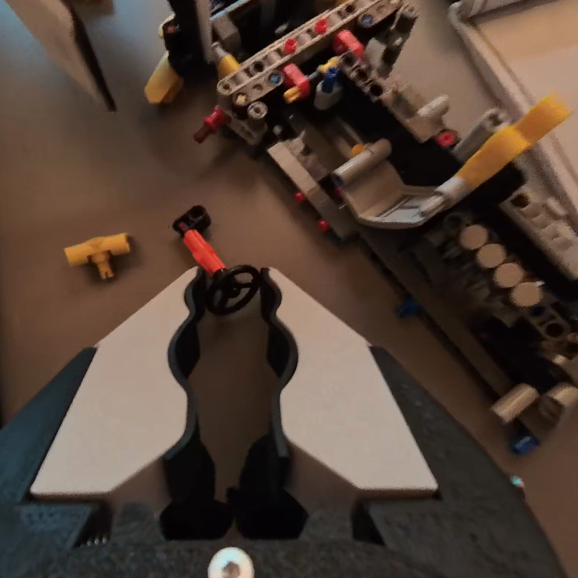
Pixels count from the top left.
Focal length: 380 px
The front-to-back separation from the spot at (x=454, y=150) back to the spot at (x=78, y=97) is 3.6 cm.
The front-to-back separation from the spot at (x=468, y=180) back to the spot at (x=301, y=138) is 4.5 cm.
The front-to-back separation from the spot at (x=332, y=462) back to the spot at (x=576, y=343) is 8.4 cm.
The camera sees the spot at (x=535, y=290) at a depth of 13.3 cm.
The real-world distance between the spot at (x=332, y=462) and the spot at (x=78, y=97) is approximately 19.5 cm.
The spot at (x=301, y=138) and the spot at (x=535, y=290) sit about 10.5 cm from each other.
A straight line from the spot at (x=576, y=343) to the spot at (x=468, y=180) would be 7.6 cm long.
